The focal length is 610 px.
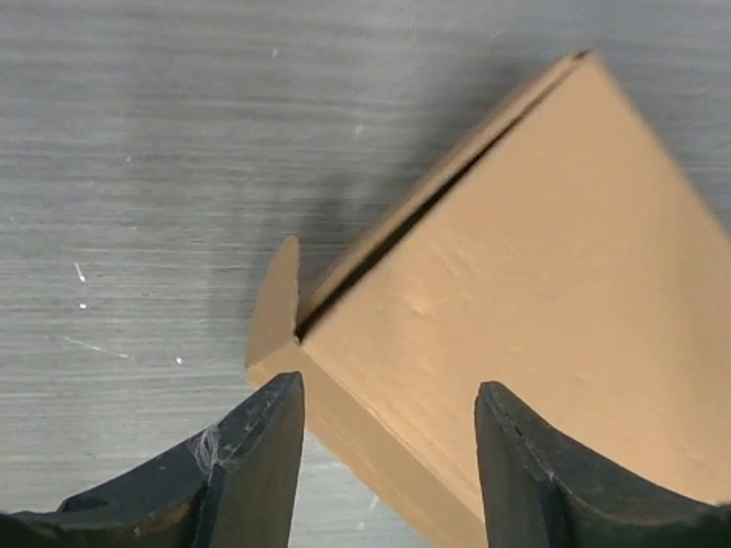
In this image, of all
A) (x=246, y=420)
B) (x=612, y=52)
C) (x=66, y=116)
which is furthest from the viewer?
(x=612, y=52)

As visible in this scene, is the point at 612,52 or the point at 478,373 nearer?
the point at 478,373

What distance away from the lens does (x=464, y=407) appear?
25.4 cm

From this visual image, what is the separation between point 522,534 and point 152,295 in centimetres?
27.3

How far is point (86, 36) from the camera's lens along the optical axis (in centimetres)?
30.8

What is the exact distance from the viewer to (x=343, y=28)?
1.048ft

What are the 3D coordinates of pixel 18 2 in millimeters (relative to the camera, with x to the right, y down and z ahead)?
(-164, -128, 303)

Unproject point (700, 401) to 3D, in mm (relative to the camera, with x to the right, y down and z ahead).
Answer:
(165, 63, 290)

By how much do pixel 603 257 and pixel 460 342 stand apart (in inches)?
3.04

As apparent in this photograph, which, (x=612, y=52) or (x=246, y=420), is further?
(x=612, y=52)

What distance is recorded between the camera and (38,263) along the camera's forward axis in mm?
318

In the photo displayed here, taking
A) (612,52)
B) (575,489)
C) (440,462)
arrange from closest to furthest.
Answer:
(575,489)
(440,462)
(612,52)

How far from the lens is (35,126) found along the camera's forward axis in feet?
1.018

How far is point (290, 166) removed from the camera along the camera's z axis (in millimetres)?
325

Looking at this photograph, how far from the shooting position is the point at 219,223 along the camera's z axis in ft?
1.067

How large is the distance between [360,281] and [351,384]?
41 millimetres

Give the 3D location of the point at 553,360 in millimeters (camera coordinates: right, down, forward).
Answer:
(83, 38, 265)

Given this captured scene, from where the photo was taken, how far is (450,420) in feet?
0.827

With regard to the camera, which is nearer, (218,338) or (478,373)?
(478,373)

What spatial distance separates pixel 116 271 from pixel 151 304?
0.024 metres

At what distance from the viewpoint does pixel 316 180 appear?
1.074ft

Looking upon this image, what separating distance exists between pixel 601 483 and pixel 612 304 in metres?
0.209

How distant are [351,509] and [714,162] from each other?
0.292 metres
